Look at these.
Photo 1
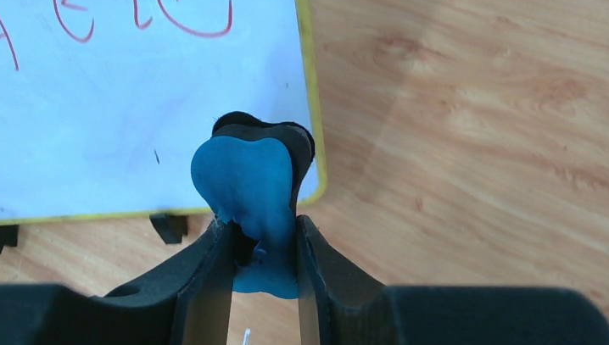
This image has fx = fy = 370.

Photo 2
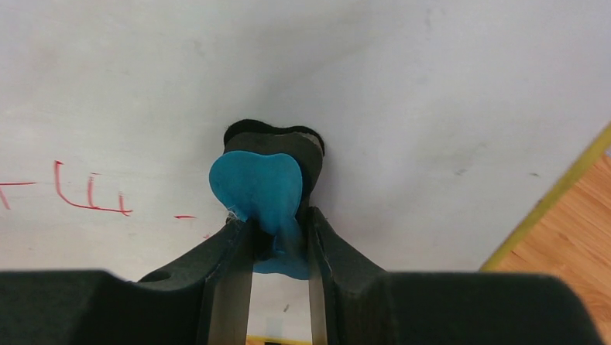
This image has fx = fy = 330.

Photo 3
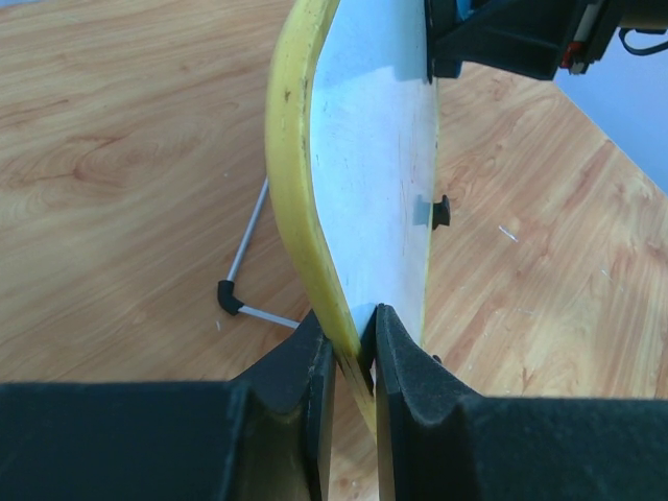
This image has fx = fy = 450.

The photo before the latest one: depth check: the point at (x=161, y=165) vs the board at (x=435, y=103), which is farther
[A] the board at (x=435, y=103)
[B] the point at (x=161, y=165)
[B] the point at (x=161, y=165)

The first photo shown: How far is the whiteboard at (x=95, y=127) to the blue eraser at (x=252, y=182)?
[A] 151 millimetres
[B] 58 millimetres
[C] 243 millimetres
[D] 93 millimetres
[A] 151 millimetres

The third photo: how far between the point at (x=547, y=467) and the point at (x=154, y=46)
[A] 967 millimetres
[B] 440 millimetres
[B] 440 millimetres

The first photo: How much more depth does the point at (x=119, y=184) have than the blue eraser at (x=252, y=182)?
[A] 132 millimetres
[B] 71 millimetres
[A] 132 millimetres

